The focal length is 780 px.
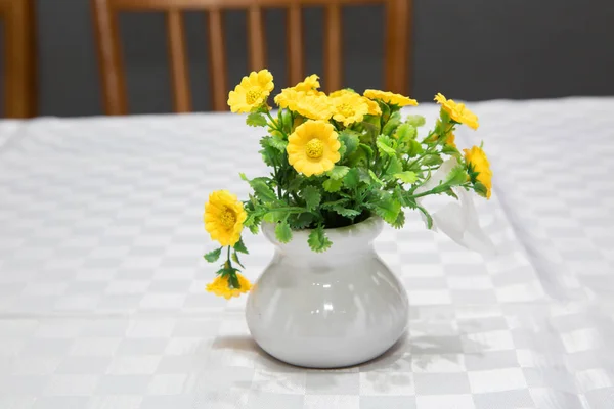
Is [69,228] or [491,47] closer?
[69,228]

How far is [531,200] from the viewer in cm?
93

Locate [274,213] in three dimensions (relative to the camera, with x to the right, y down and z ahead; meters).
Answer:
(-0.02, 0.01, 0.51)

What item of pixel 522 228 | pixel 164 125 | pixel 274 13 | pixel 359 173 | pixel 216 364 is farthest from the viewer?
pixel 274 13

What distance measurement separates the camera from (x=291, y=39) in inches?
55.5

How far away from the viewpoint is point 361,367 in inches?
23.0

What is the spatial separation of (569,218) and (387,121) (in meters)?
0.41

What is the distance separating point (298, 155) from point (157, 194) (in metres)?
0.55

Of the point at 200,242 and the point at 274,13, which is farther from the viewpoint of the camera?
the point at 274,13

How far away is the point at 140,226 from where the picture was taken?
91 centimetres

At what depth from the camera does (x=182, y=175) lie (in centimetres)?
107

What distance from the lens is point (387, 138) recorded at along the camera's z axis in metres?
0.51

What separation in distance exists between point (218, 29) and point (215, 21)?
0.05 ft

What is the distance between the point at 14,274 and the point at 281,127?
41 cm

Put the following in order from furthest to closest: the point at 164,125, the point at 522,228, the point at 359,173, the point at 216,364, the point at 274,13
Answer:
1. the point at 274,13
2. the point at 164,125
3. the point at 522,228
4. the point at 216,364
5. the point at 359,173

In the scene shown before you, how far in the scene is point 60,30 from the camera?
2.35 m

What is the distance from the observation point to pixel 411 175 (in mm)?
507

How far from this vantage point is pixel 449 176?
54cm

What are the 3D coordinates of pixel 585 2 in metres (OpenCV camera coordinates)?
(0.84, -0.61, 2.33)

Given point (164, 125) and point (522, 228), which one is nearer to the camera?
point (522, 228)

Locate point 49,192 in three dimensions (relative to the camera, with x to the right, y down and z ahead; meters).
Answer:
(-0.34, -0.02, 1.02)

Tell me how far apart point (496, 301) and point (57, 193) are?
0.60m

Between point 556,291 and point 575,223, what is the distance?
6.9 inches
